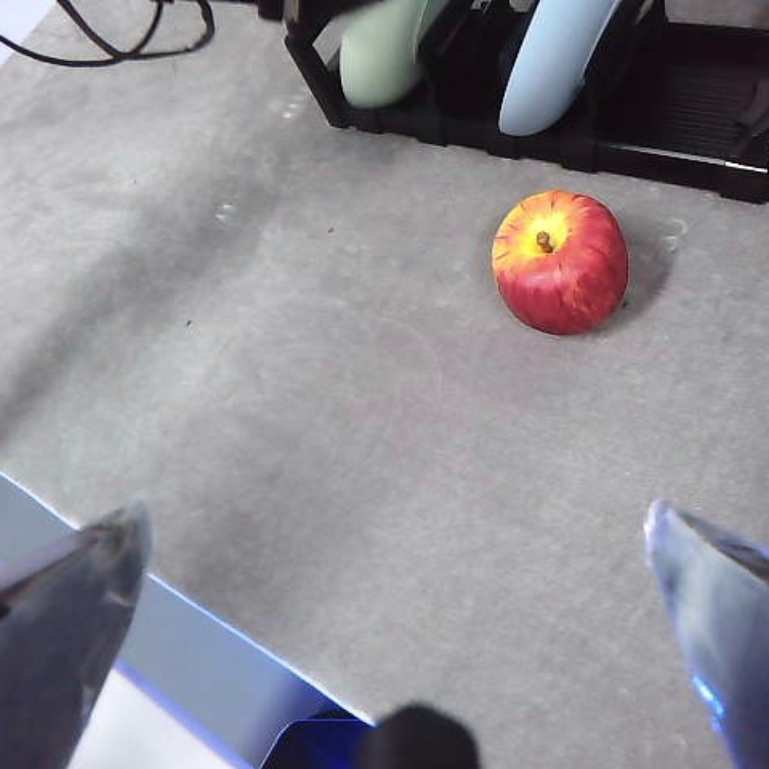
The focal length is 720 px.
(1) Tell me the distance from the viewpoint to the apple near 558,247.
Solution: Roughly 36.3 centimeters from the viewpoint.
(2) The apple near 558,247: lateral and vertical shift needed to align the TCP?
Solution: 7.8 centimeters right and 0.4 centimeters up, then it's aligned.
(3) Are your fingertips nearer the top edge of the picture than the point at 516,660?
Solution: Yes.
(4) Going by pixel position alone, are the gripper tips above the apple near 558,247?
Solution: No.
